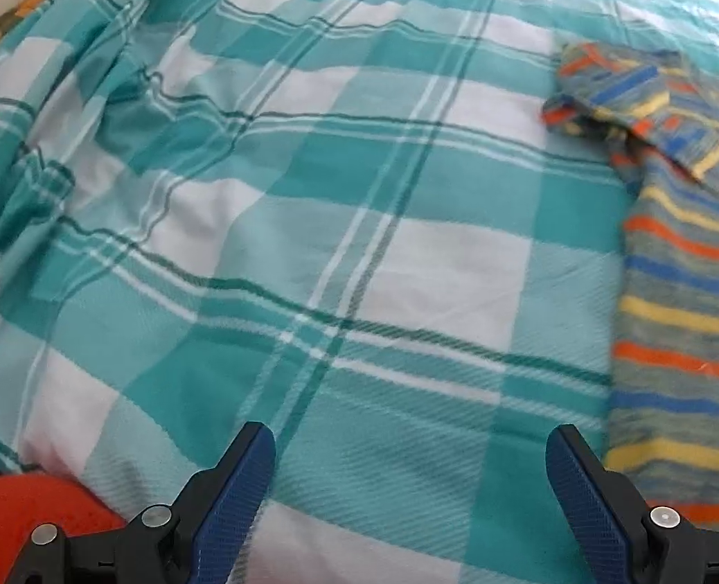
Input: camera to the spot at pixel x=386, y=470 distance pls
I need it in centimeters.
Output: 16.1 centimeters
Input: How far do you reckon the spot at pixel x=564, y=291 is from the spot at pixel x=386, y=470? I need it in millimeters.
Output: 128 millimeters
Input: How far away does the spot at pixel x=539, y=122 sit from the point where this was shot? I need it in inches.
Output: 11.6 inches
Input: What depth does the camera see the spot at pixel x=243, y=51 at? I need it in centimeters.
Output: 40.8 centimeters
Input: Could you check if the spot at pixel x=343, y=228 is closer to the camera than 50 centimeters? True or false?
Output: true
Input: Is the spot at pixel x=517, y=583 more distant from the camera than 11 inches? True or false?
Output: false
